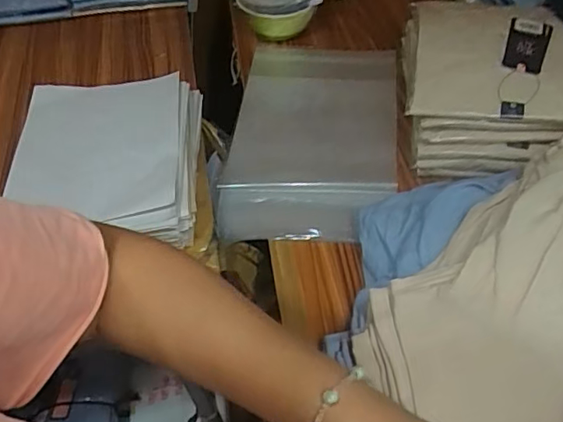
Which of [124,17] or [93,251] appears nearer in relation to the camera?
[93,251]

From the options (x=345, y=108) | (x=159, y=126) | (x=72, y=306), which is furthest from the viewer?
(x=345, y=108)

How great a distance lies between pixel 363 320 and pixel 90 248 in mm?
301

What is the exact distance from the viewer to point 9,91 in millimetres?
1082

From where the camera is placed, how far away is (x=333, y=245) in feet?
2.140

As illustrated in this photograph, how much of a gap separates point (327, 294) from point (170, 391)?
90.6 cm

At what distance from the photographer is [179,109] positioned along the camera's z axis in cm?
71.0

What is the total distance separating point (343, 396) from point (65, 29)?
0.975m

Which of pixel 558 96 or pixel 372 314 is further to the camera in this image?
pixel 558 96

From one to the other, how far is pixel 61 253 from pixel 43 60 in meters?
0.889

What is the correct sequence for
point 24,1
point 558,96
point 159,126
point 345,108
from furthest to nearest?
point 24,1 → point 345,108 → point 159,126 → point 558,96

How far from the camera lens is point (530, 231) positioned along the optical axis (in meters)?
0.495

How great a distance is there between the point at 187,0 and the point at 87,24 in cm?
19.3

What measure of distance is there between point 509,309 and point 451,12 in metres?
0.453

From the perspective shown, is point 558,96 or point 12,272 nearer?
point 12,272

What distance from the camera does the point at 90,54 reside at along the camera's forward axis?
1051mm

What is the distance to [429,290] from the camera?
492 mm

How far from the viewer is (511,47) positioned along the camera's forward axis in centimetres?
67.9

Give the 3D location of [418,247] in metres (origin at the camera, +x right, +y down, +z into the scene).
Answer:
(0.141, 0.037, 0.561)

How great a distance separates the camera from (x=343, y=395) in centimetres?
26.3

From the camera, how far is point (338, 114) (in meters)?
0.820

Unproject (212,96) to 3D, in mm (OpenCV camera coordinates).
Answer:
(-138, -228, 1092)

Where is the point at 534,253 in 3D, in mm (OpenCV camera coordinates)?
(226, 38, 486)
